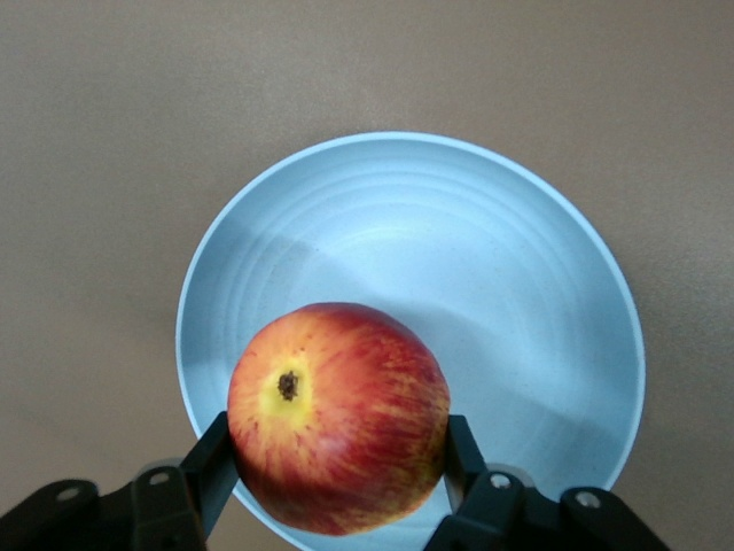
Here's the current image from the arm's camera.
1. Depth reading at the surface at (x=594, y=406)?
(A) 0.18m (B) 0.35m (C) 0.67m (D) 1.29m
(A)
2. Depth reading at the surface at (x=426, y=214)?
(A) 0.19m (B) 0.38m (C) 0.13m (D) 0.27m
(A)
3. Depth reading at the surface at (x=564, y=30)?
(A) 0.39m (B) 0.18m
(B)
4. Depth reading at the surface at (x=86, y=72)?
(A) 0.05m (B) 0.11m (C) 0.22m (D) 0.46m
(C)
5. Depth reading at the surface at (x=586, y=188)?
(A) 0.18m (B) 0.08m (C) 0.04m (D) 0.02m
(A)
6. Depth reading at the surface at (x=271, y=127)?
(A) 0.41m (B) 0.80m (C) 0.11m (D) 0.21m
(D)
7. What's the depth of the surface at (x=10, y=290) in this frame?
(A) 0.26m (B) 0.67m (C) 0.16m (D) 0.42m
(A)
